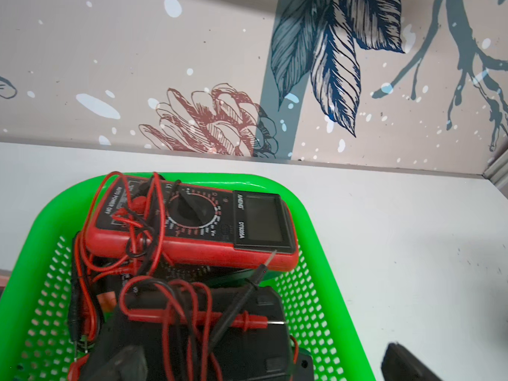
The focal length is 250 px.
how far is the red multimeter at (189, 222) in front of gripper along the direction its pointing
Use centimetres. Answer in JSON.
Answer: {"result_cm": 14.1}
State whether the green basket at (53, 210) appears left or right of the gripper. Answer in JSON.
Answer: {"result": "left"}
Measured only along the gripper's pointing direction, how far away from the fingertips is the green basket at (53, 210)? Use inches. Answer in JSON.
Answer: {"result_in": 5.8}
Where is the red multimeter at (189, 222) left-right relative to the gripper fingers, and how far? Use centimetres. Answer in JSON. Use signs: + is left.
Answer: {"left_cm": 6.8}
